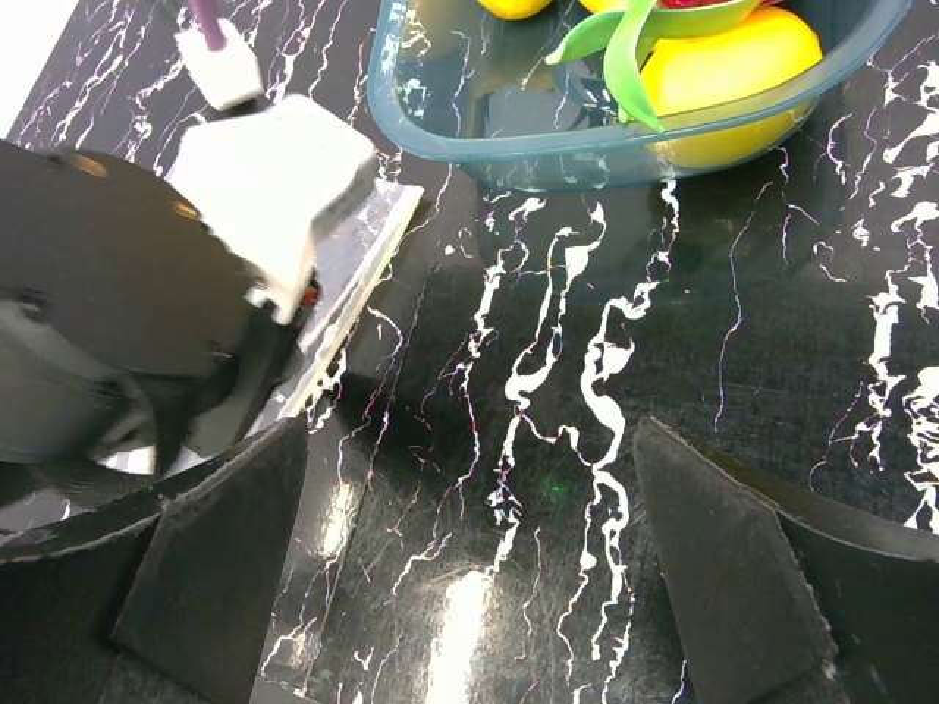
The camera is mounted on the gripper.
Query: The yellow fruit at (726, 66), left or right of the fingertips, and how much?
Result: Estimate: 0.108 m to the right.
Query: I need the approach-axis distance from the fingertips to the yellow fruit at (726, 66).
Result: About 0.165 m along the axis.
